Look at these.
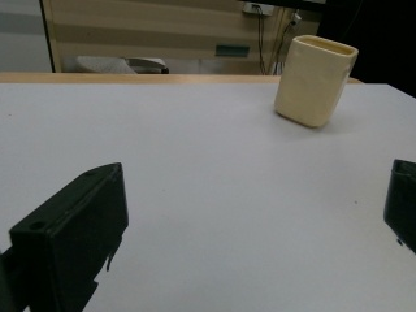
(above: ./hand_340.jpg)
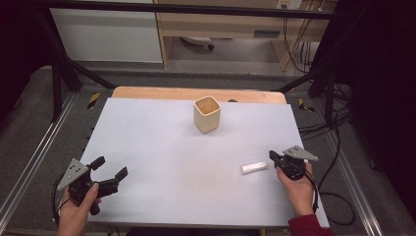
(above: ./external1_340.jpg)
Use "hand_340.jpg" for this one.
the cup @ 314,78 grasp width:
8.6 cm
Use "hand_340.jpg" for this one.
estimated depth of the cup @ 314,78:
37.3 cm
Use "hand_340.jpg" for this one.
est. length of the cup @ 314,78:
13.2 cm
